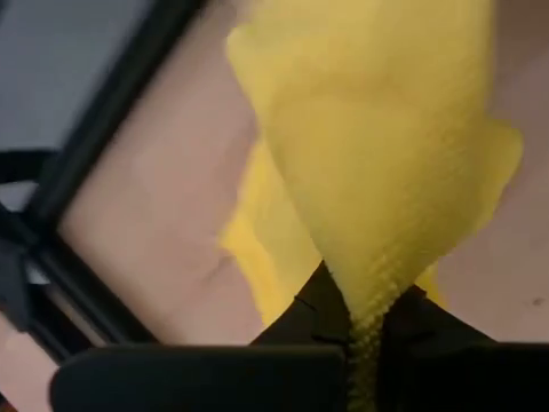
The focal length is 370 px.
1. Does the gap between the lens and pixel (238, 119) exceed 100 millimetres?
yes
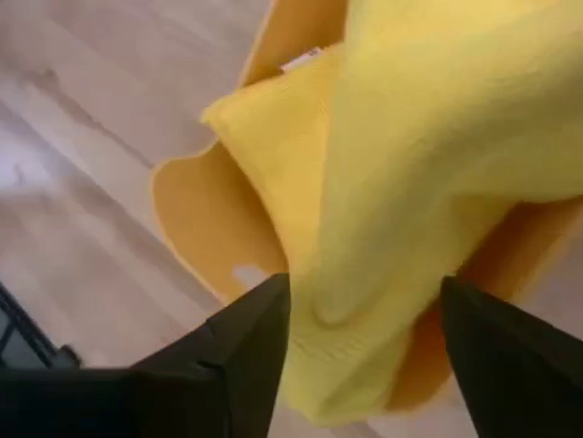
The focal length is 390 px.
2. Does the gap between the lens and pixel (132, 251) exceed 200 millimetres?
yes
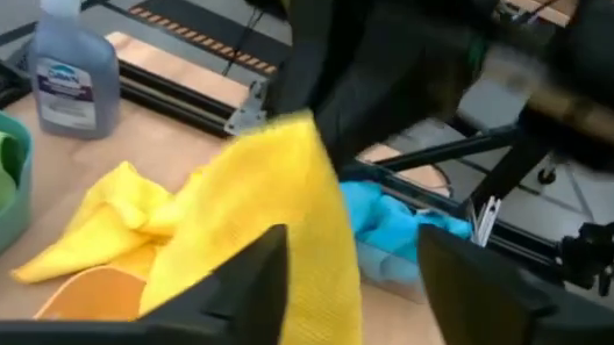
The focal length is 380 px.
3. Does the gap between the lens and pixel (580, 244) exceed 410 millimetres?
yes
